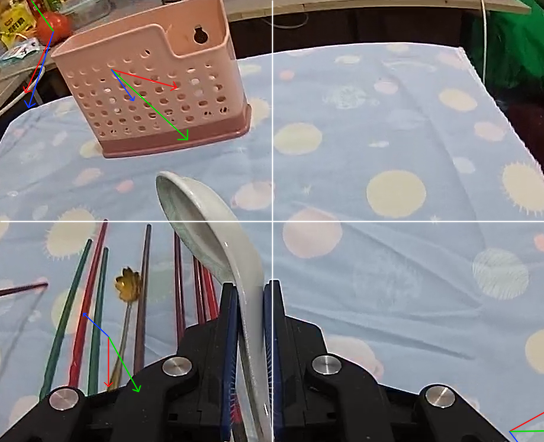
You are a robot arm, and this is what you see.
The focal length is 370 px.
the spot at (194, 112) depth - 36.6 centimetres
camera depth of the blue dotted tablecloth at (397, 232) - 27.9 centimetres
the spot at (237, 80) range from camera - 35.8 centimetres
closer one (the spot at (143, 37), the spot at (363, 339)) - the spot at (363, 339)
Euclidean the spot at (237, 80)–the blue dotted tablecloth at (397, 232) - 22.0 centimetres
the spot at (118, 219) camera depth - 33.8 centimetres
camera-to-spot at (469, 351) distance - 20.9 centimetres
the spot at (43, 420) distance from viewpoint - 5.2 centimetres
